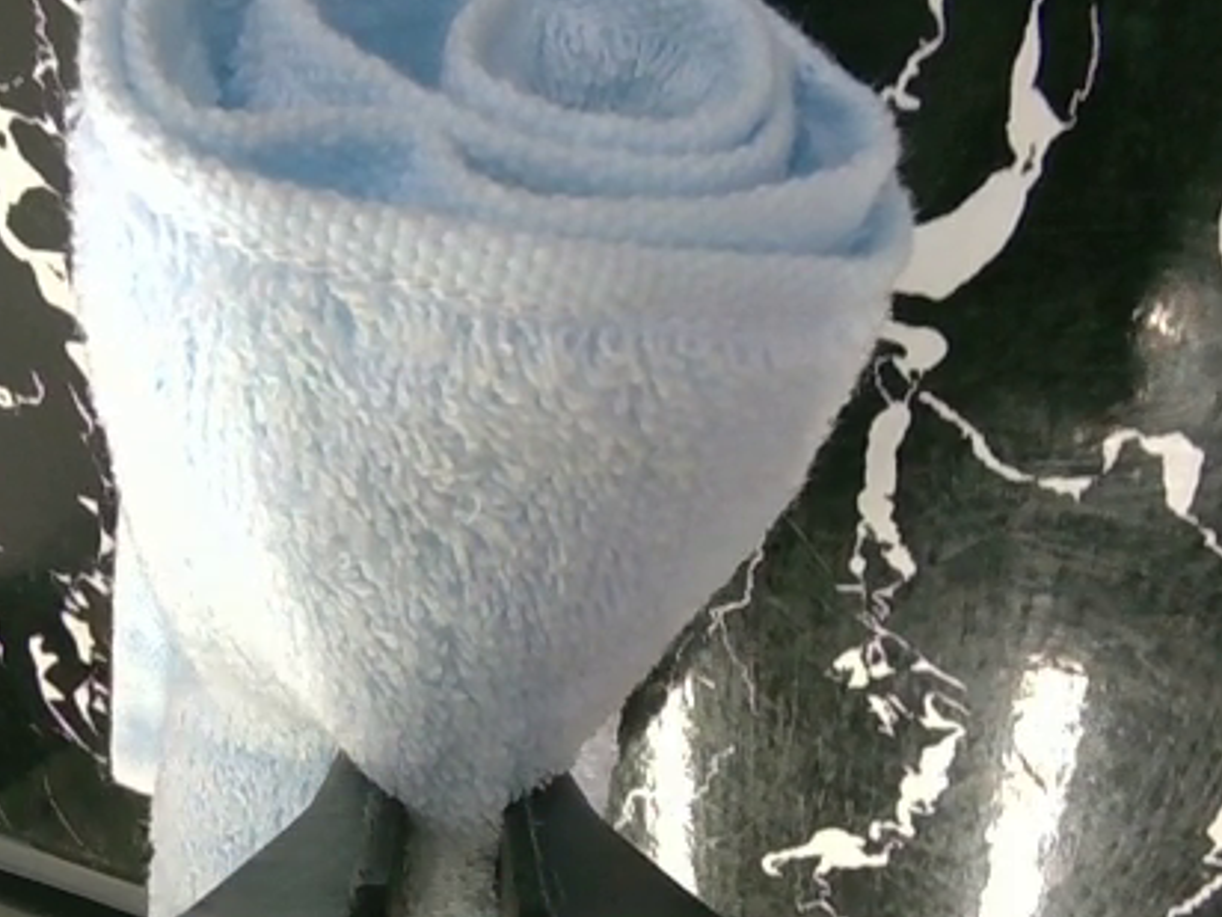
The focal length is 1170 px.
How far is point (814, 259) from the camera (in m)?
0.08
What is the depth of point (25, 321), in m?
0.20
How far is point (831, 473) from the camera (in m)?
0.15
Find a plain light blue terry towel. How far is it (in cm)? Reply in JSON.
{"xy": [493, 238], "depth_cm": 8.0}
